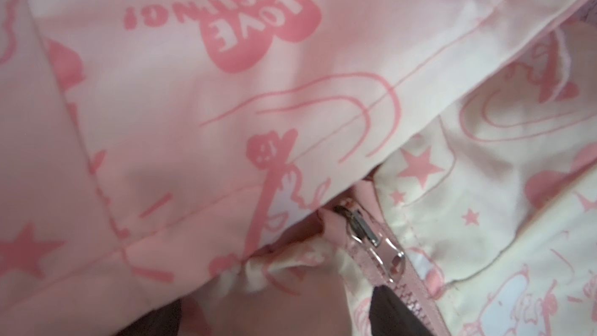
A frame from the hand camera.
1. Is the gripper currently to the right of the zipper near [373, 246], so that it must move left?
Nope.
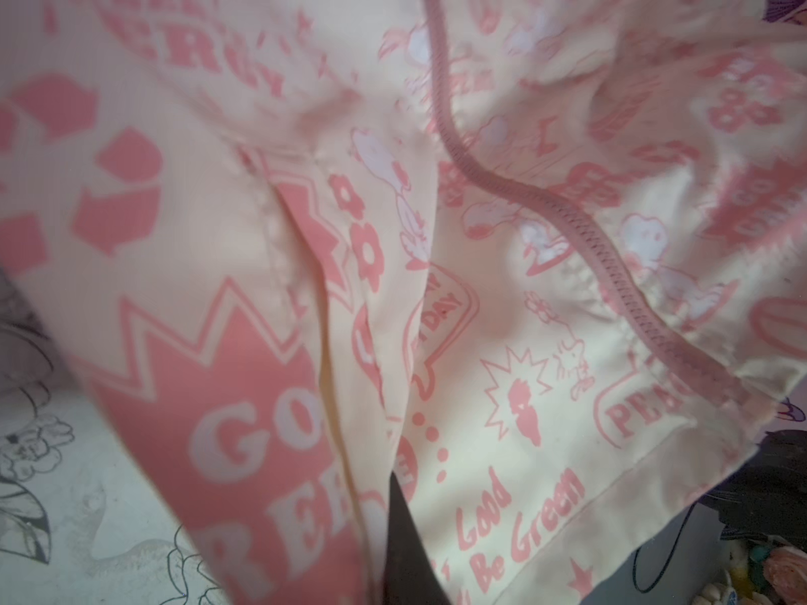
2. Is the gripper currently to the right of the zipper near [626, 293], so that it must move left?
Nope.
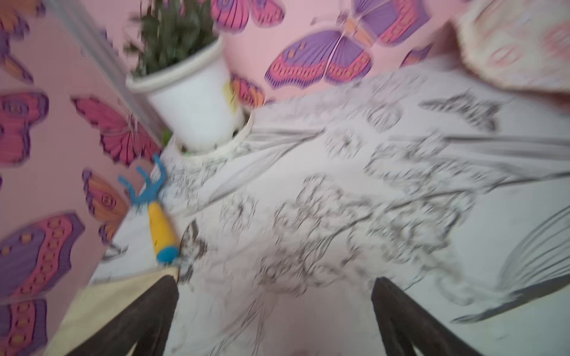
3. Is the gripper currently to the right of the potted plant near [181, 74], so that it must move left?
Yep.
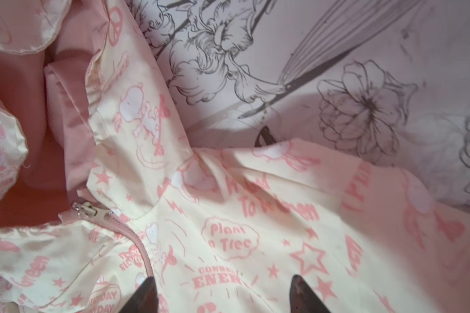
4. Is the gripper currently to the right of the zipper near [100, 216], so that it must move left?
Yep.
